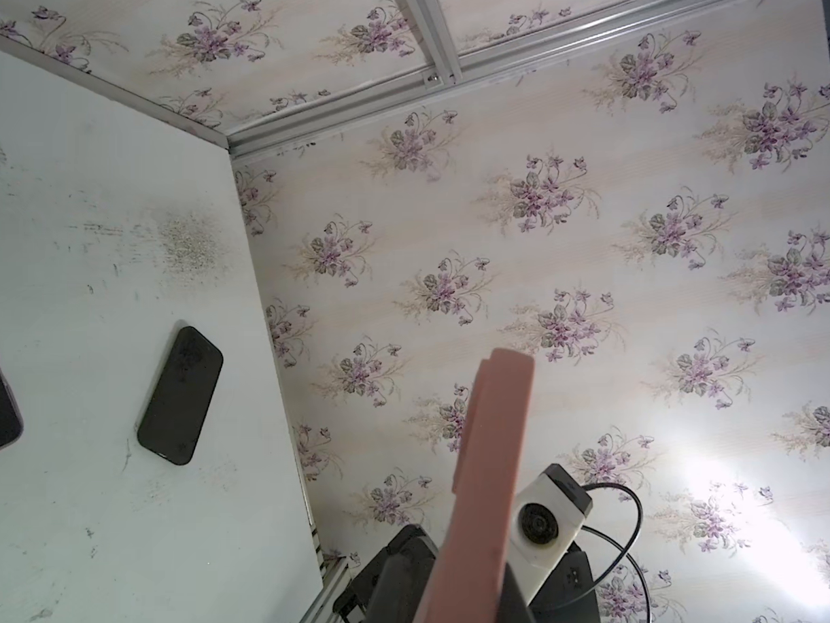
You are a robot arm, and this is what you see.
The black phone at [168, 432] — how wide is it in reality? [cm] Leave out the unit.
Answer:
6.9
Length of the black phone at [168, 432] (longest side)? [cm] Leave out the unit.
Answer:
14.8
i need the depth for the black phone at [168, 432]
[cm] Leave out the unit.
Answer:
52.6
